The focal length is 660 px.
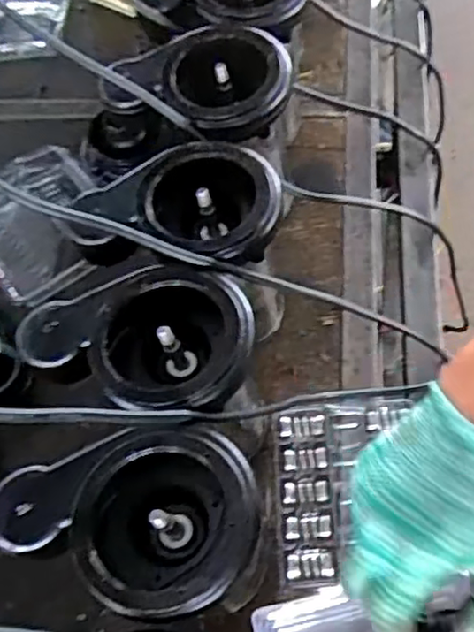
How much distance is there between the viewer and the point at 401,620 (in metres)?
0.328

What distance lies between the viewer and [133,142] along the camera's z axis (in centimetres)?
74.5

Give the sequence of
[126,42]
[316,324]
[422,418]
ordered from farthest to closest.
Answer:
1. [126,42]
2. [316,324]
3. [422,418]

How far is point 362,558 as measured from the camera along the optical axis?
0.343 meters

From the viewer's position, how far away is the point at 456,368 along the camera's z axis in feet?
1.196

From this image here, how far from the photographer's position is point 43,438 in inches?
25.44

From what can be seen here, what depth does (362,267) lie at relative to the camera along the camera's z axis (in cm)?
69.0

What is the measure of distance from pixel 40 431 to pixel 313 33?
22.40 inches

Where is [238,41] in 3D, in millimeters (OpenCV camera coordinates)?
(3, -243, 602)

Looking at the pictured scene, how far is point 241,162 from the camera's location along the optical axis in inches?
21.14

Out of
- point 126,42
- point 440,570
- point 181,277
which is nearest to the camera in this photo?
point 440,570

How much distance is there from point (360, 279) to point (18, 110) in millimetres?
479

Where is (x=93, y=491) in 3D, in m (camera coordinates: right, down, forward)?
(-0.089, 0.111, 0.420)

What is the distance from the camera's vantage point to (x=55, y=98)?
866mm

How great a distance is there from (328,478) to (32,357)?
0.861 ft

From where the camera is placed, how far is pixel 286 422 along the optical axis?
593 millimetres

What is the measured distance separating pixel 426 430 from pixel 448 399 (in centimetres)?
2.1

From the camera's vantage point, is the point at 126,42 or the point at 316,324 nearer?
the point at 316,324

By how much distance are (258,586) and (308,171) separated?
1.468 ft

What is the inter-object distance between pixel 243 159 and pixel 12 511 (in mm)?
309

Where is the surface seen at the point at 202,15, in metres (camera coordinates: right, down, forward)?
(-0.029, -0.274, 0.625)

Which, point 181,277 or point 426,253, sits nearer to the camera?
point 181,277

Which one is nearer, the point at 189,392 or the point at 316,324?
the point at 189,392
